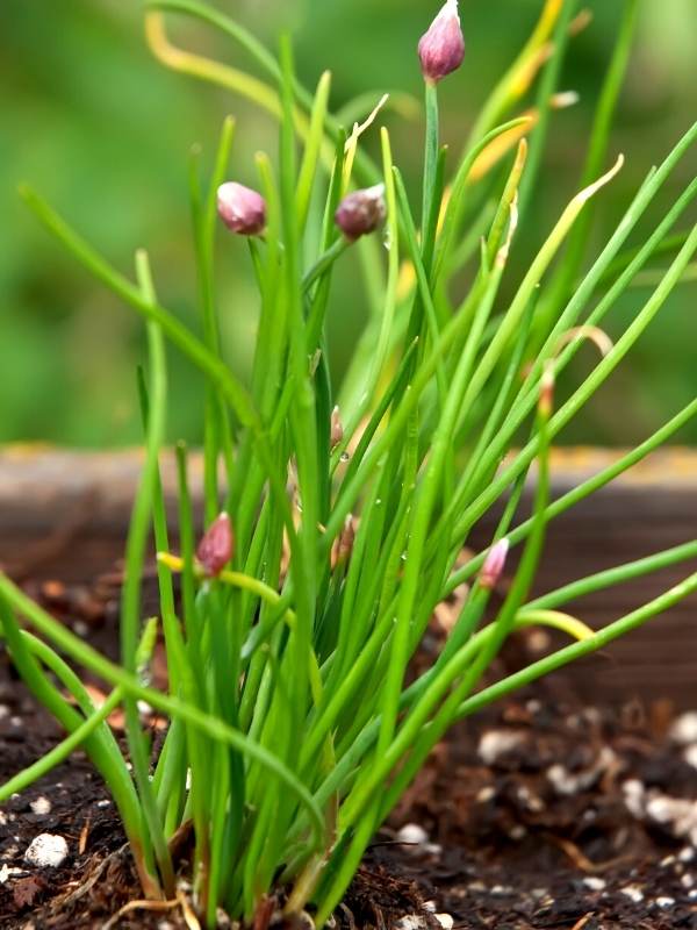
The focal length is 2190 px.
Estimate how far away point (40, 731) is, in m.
0.60
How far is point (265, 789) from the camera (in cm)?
47.1
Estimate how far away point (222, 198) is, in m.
0.44
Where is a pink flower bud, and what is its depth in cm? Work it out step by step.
Pixel: (216, 546)
Opposite edges: (208, 577), (225, 513)
Span in the image = sqrt((225 - 208)^2 + (577 - 513)^2) = 66 px
Real span ≈ 1.3 cm
Distance = focal length * real span / span in the image = 2190 * 1.3 / 66 = 43.1 cm
